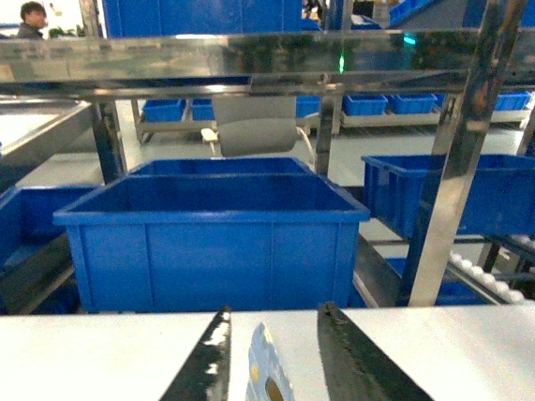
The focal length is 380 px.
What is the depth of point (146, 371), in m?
0.453
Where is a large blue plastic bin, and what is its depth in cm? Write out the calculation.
Position in the image: (163, 244)
Edge pixels: (70, 244), (356, 242)
Apparent size = √((356 - 70)² + (244 - 242)²) = 286 px
Real size ≈ 43.6 cm
Depth = focal length × real size / apparent size = 380 × 43.6 / 286 = 57.9 cm
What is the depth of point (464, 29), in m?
0.364
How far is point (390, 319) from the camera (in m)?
0.517
